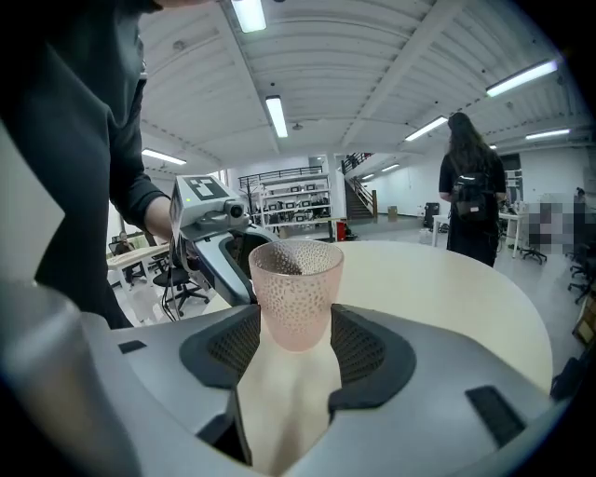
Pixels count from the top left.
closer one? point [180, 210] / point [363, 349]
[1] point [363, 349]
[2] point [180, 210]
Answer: [1] point [363, 349]
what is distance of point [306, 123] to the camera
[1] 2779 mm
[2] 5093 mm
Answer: [1] 2779 mm
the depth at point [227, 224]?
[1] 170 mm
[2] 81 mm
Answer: [1] 170 mm
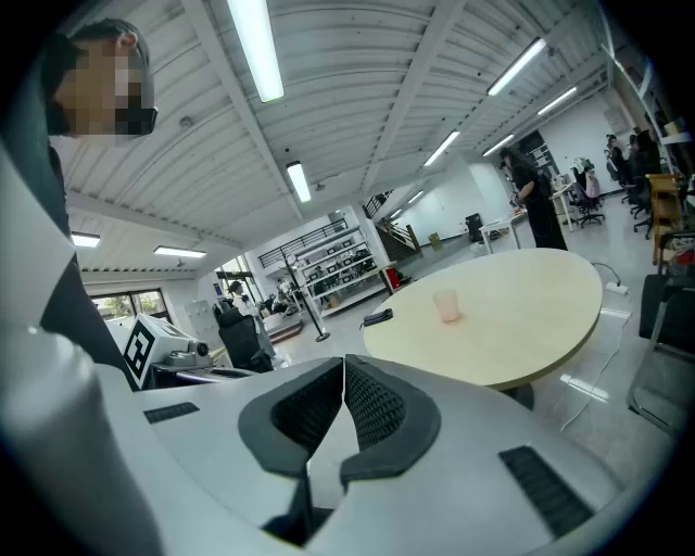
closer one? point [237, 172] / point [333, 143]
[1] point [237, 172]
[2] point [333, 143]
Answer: [1] point [237, 172]
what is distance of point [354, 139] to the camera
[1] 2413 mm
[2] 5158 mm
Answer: [1] 2413 mm
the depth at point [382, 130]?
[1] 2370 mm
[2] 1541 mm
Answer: [1] 2370 mm
